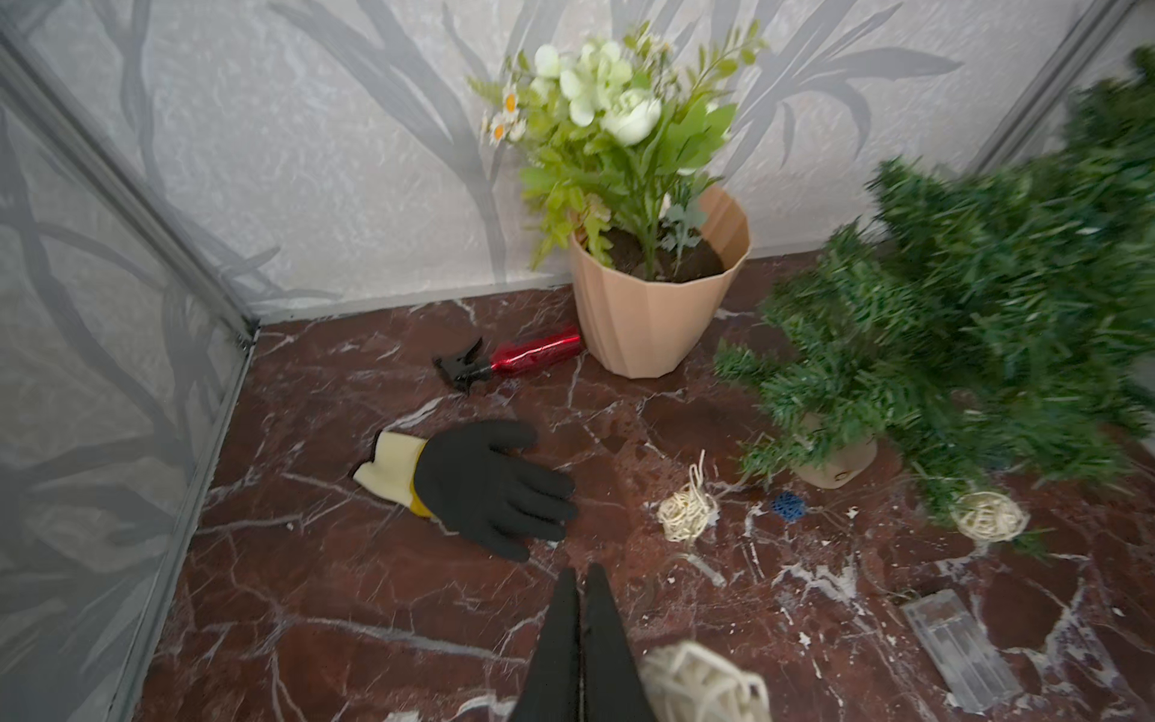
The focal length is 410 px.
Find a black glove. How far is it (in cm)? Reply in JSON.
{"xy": [494, 484], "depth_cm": 42.7}
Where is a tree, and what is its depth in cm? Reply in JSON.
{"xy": [974, 351], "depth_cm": 26.4}
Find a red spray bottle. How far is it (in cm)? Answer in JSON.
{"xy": [530, 360], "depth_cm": 51.7}
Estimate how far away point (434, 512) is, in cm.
40.7
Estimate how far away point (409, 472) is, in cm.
45.0
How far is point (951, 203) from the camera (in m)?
0.241
